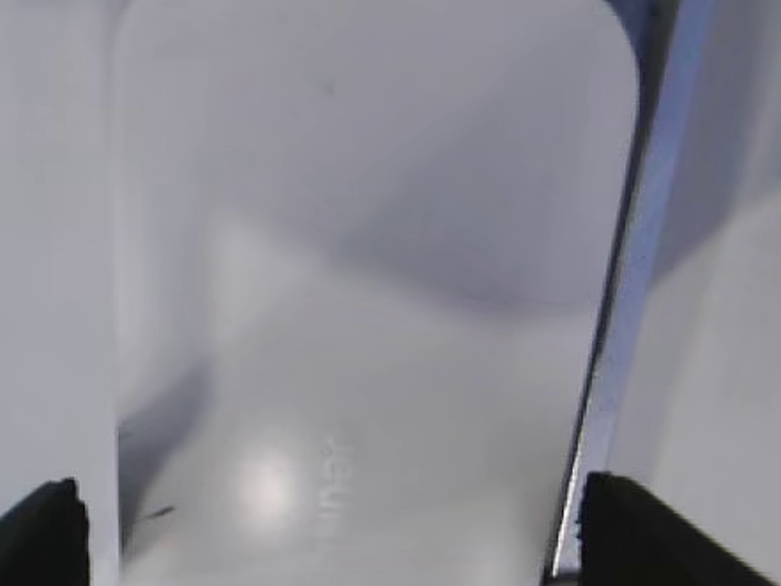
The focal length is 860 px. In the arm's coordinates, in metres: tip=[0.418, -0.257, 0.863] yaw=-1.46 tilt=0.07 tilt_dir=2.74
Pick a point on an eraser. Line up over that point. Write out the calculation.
Eraser: pixel (361, 366)
Where the gripper would land: (330, 532)
Error right in the picture ≈ 0.004 m
Error up in the picture ≈ 0.026 m
Picture right, in the arm's axes = (cos(yaw), sin(yaw)) = (cos(-1.46), sin(-1.46)) = (0.111, -0.994)
Picture up, in the arm's axes = (-sin(yaw), cos(yaw)) = (0.994, 0.111)
Move = error right × picture right + error up × picture up = 0.004 × (0.111, -0.994) + 0.026 × (0.994, 0.111) = (0.026, -0.001) m
New position = tip + move = (0.418, -0.257) + (0.026, -0.001) = (0.444, -0.258) m
Length of the move = √(0.026² + (-0.001)²) = 0.026 m
Lined up before the move (within 0.02 m)? 0.026 ≥ 0.02, so no
